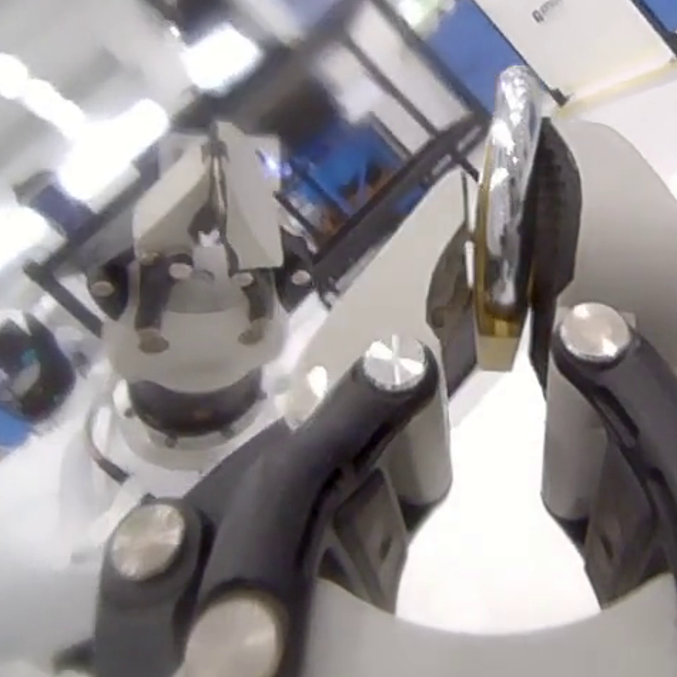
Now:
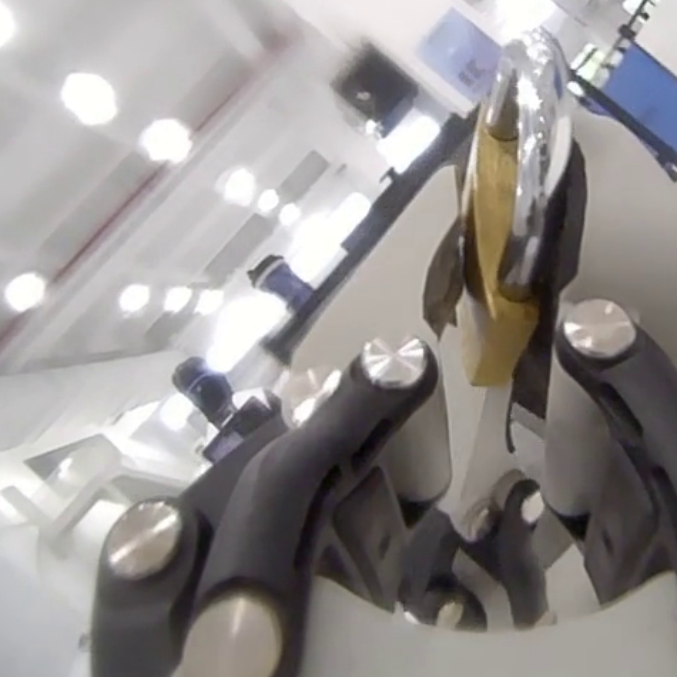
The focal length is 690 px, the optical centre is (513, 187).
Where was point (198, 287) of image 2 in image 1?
out of view
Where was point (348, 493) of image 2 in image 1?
on the gripper
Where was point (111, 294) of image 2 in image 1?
out of view
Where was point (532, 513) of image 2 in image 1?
hidden
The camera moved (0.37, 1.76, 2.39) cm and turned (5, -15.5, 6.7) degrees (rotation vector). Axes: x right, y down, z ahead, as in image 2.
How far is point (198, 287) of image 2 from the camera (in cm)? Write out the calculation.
Same point in image 1: out of view, so can't triangulate
Depth ≈ 556.1 cm
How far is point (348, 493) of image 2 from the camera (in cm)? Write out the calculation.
Same point in image 1: it moves with the camera, so can't triangulate
Depth ≈ 7.9 cm
